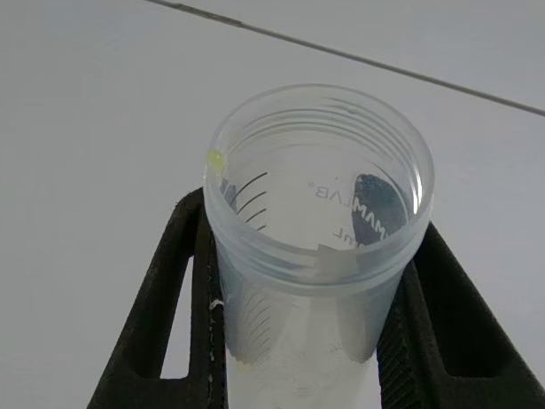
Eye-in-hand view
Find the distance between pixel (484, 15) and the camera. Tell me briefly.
Pixel (484, 15) has a depth from the camera of 440 millimeters.
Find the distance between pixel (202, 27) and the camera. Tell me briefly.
Pixel (202, 27) has a depth from the camera of 380 millimeters.
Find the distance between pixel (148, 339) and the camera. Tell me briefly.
Pixel (148, 339) has a depth from the camera of 111 millimeters.
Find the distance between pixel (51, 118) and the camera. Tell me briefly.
Pixel (51, 118) has a depth from the camera of 328 millimeters.
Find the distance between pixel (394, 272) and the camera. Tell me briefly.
Pixel (394, 272) has a depth from the camera of 117 millimeters.
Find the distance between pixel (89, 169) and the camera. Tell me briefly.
Pixel (89, 169) has a depth from the camera of 324 millimeters.
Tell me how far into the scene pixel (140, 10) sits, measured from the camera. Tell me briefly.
Along the camera's viewing axis, pixel (140, 10) is 370 millimeters out.
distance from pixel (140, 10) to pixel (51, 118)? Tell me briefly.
A straight line from pixel (140, 10) to pixel (51, 118) would be 96 millimeters long.
